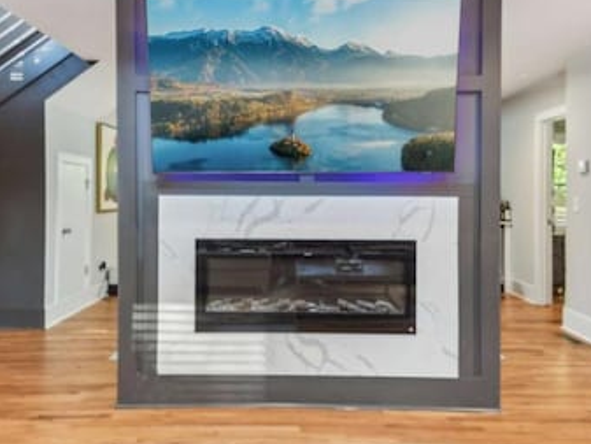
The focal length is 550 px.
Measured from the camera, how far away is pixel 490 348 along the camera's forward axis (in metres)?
3.09

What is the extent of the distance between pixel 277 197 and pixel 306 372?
3.37ft

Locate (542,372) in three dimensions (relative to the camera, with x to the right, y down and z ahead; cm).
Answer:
(171, 104, 381)

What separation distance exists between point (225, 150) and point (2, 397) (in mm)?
2012

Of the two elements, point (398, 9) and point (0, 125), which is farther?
point (0, 125)

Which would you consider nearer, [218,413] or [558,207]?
[218,413]

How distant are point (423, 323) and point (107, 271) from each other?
467 cm

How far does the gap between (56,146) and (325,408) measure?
376cm

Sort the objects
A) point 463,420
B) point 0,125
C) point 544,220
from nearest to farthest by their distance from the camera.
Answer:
point 463,420
point 0,125
point 544,220

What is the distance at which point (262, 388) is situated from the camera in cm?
323

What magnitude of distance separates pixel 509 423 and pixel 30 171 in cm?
448

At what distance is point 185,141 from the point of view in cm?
318

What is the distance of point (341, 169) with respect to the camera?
3.16m

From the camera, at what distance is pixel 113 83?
5.54 metres

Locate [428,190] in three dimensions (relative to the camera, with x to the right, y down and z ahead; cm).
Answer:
(77, -18, 316)

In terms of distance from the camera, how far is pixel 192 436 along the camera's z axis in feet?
9.24

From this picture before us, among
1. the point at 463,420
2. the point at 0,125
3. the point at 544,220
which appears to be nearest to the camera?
the point at 463,420

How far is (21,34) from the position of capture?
5.58 meters

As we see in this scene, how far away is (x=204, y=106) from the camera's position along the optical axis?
3.15 m

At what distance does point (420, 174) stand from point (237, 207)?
1071mm

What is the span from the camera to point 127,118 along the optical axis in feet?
10.5

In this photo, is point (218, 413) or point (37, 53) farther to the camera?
point (37, 53)

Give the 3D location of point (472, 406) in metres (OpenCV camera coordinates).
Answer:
(1.00, 1.03, 3.12)
